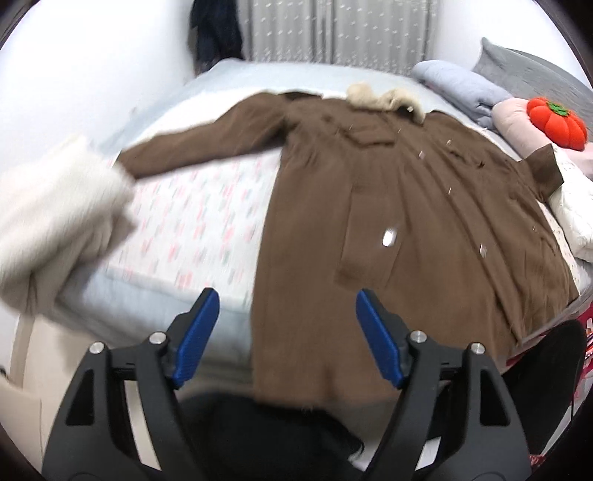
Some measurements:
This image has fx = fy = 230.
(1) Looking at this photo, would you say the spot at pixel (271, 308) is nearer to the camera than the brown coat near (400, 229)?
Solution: yes
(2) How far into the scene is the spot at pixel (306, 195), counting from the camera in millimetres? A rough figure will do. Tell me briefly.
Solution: That's 298 millimetres.
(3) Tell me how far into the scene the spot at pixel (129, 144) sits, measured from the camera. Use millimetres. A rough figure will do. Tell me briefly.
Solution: That's 477 millimetres.
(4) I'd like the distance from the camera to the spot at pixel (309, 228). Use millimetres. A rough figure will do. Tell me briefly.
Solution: About 267 millimetres from the camera.
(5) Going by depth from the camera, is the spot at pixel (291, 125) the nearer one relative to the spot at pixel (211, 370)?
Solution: no
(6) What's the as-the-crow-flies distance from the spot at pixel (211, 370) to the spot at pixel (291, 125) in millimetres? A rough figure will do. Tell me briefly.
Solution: Roughly 425 millimetres in a straight line.
